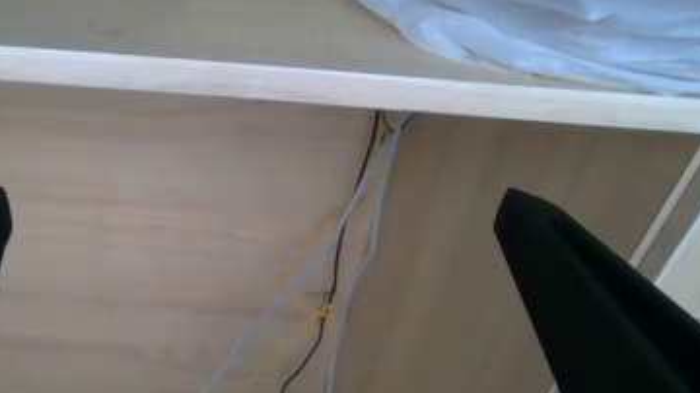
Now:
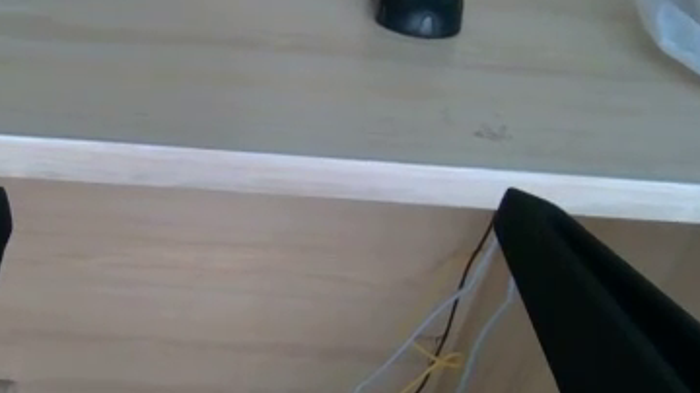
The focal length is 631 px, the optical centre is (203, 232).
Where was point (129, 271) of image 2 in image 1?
[30, 225]
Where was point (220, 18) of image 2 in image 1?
out of view
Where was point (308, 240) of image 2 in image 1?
[192, 197]
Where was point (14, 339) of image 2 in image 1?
out of view
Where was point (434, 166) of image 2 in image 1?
[28, 49]
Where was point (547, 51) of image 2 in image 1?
out of view
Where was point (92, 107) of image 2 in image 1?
out of view
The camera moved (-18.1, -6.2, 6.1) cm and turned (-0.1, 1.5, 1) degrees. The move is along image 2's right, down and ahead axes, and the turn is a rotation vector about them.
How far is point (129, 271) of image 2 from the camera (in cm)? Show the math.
Same point in image 1: (30, 225)
Lens distortion: small
With the camera's turn undone = (30, 225) rotated by (0.1, -1.5, -1) degrees = (12, 227)
Shift in x = 12 - 129 = -117 px
Pixels from centre = 12 - 203 = -191 px
Depth = (focal length * move right - pixels from centre * move ahead) / shift = (631 * (-18.1) - (-191) * 6.1) / (-117) = (-11421.1 - (-1165.1)) / (-117) = -10256 / (-117) = 87.7 cm
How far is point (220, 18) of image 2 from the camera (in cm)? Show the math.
Same point in image 1: out of view, so can't triangulate
Depth by eye ≈ 35.5 cm
